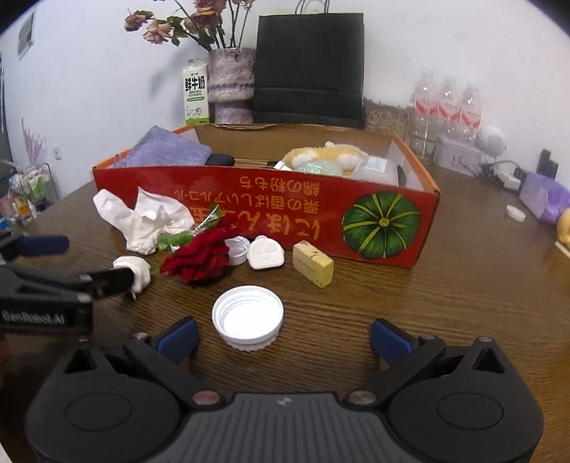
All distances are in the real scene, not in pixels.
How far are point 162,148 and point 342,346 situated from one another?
1.034ft

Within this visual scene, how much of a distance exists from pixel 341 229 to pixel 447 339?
0.373 ft

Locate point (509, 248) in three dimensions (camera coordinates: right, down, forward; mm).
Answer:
(278, -11, 241)

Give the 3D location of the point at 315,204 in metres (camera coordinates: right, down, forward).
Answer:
(0.021, -0.038, 0.190)

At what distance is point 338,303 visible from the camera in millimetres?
179

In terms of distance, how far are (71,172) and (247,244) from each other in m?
1.576

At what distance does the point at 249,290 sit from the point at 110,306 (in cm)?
11.3

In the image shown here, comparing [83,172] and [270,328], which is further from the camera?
[83,172]

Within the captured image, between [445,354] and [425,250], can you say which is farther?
[425,250]

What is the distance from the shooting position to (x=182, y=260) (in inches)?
6.43

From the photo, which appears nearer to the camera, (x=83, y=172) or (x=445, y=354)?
(x=445, y=354)

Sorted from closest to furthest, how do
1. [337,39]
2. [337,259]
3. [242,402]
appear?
[242,402] → [337,259] → [337,39]

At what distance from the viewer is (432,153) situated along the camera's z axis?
0.488m

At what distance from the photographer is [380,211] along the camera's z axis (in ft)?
0.595

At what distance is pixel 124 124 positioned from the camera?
83.3 cm

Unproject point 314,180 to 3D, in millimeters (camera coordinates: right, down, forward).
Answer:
(20, -54, 178)

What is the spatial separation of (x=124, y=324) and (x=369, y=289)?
180 millimetres

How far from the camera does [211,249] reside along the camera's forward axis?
17.0 centimetres

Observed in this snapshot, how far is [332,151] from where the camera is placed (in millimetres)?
284

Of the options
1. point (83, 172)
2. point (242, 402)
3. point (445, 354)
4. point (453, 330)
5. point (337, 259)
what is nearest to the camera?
point (242, 402)

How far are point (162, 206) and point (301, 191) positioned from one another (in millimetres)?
118

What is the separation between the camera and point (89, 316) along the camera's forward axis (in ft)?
0.314

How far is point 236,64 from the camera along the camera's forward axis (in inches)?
20.27
